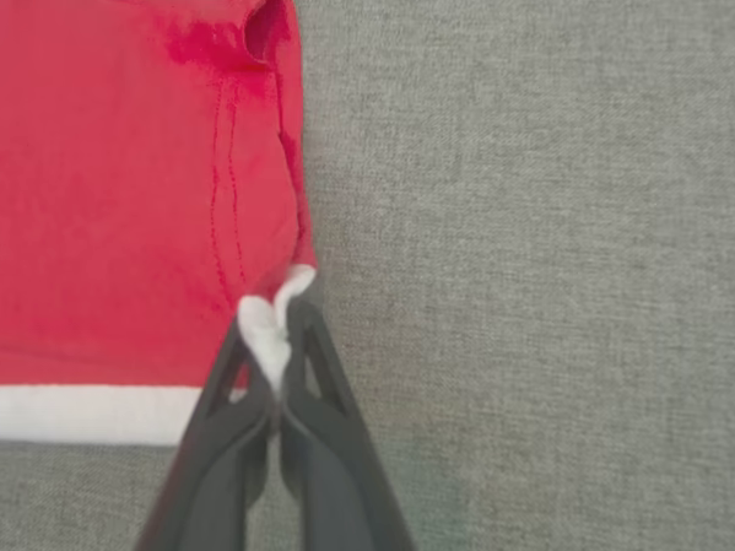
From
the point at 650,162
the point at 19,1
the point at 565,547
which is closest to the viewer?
the point at 565,547

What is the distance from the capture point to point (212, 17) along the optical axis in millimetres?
175

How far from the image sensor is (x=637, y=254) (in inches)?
6.12

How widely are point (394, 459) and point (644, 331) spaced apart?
0.06 m

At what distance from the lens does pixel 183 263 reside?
0.509 ft

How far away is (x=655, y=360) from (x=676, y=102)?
0.225 ft

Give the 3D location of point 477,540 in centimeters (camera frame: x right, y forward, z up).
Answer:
(2.4, 13.9, -5.8)

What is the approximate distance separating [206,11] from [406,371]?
0.12m

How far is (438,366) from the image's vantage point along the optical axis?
0.493ft

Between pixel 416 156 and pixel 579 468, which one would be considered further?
pixel 416 156

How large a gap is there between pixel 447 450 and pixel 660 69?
0.377 ft

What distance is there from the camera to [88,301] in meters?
0.16

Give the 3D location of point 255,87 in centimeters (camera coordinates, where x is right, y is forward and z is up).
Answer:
(-3.3, 17.3, 5.5)

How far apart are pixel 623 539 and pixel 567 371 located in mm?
36

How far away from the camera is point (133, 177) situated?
167 mm

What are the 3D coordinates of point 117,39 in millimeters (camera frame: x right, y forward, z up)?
(-81, 184, 76)

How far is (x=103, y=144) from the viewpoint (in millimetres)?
172

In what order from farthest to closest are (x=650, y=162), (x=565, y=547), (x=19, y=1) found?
1. (x=19, y=1)
2. (x=650, y=162)
3. (x=565, y=547)

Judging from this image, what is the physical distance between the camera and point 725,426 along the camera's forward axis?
141 mm

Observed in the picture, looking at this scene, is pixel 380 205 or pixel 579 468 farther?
pixel 380 205

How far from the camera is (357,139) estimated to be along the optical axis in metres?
0.17

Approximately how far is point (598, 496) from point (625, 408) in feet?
0.07

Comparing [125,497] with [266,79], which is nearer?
[125,497]
